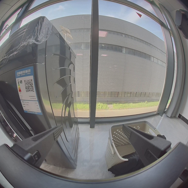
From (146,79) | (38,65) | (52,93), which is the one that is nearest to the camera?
(38,65)

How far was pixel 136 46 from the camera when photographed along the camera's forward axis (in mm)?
634

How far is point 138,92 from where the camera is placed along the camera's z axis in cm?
84.0

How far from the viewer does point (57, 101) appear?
177mm

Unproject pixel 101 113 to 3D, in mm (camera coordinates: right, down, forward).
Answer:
(105, 276, 890)

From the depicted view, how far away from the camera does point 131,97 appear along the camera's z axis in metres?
0.856

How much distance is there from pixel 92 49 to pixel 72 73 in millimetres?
347

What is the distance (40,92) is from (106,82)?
718mm

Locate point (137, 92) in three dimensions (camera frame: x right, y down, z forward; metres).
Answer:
(0.640, -0.024, 0.835)

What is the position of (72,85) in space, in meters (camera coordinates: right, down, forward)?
(-0.126, -0.048, 0.359)

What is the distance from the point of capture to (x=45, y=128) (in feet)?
0.409

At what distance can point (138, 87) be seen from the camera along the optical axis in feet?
2.654

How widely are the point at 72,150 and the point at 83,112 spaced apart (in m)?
0.549

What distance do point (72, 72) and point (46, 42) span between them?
10.18 inches

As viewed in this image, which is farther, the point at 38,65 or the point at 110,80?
the point at 110,80

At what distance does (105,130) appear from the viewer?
30.29 inches

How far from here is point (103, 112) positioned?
889 millimetres

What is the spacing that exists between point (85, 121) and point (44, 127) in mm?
786

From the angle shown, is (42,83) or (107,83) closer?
(42,83)

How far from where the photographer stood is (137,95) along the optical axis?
2.800ft

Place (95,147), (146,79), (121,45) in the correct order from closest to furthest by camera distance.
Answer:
(95,147)
(121,45)
(146,79)

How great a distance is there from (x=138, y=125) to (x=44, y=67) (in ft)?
2.197

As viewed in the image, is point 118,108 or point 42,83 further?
point 118,108
